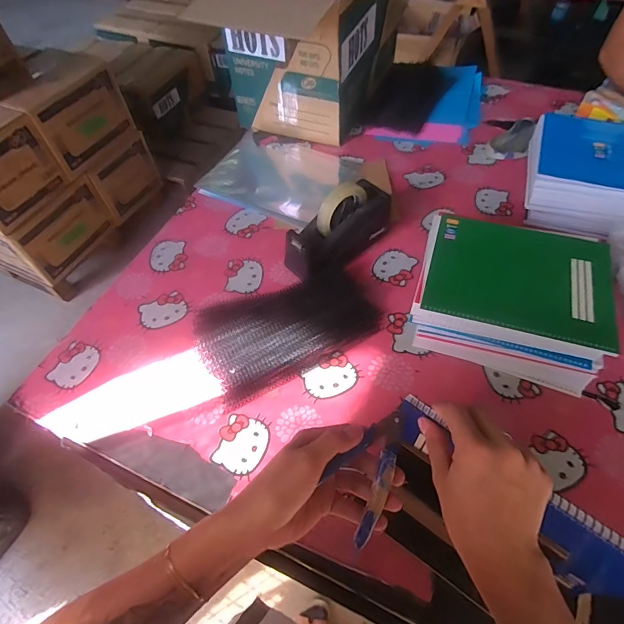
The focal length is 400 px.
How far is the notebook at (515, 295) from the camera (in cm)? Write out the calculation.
Edge pixels: (422, 264), (614, 304)
Real size ≈ 28.8 cm
Apparent size = √((614 − 422)² + (304 − 264)²) = 196 px
Depth = focal length × real size / apparent size = 400 × 28.8 / 196 = 58.8 cm
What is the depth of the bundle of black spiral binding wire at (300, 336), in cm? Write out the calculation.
Edge pixels: (207, 365), (360, 285)
Real size ≈ 28.1 cm
Apparent size = √((360 − 207)² + (365 − 285)²) = 173 px
Depth = focal length × real size / apparent size = 400 × 28.1 / 173 = 65.0 cm
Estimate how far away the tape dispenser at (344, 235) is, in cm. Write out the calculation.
Edge pixels: (291, 271), (383, 190)
Real size ≈ 21.8 cm
Apparent size = √((383 − 291)² + (271 − 190)²) = 123 px
Depth = focal length × real size / apparent size = 400 × 21.8 / 123 = 70.9 cm
